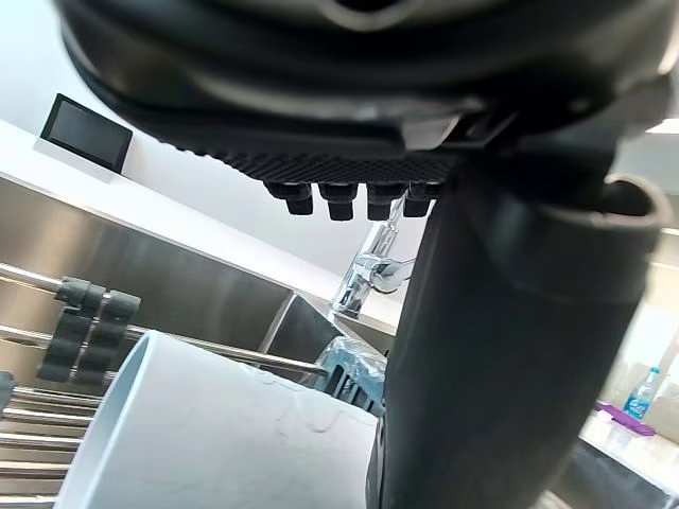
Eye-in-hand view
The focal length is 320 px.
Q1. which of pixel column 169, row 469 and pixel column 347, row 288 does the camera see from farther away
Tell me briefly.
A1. Farther: pixel column 347, row 288

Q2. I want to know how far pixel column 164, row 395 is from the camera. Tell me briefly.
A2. Estimated at 95 mm.

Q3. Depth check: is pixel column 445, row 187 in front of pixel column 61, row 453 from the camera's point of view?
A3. Yes.

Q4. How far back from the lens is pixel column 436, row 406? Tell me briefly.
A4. Maybe 64 mm.

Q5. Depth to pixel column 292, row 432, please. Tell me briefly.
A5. Approximately 110 mm.

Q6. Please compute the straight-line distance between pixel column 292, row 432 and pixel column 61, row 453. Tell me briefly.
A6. Roughly 134 mm.

